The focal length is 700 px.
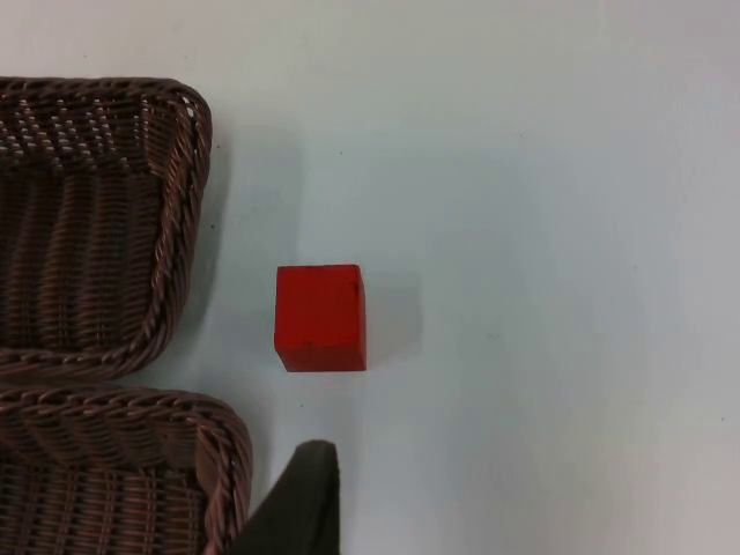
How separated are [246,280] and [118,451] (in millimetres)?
132

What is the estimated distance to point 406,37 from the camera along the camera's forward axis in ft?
1.75

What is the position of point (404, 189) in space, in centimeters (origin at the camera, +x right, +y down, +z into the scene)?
(2.4, -7.4, 48.0)

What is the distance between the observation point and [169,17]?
55.4 cm

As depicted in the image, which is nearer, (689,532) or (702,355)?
(689,532)

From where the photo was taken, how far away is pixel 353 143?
497 mm

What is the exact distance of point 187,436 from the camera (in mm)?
365

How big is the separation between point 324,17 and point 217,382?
11.68 inches

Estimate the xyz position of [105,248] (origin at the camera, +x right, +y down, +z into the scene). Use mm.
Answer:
(-169, -32, 456)

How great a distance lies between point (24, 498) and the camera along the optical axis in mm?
398

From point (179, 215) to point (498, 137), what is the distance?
227 mm

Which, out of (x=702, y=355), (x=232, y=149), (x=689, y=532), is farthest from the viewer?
(x=232, y=149)

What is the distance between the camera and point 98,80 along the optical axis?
446mm

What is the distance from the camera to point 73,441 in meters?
0.38

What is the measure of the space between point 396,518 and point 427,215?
0.20m

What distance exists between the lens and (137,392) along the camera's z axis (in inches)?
14.28

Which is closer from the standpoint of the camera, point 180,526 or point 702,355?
point 180,526

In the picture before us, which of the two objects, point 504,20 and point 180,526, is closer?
point 180,526

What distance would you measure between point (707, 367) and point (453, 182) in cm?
19.5

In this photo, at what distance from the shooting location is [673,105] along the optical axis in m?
0.49

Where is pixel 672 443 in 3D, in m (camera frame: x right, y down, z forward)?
(0.171, 0.082, 0.400)

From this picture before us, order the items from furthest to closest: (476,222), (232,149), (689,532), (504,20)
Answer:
(504,20) → (232,149) → (476,222) → (689,532)

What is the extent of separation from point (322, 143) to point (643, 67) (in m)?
0.24
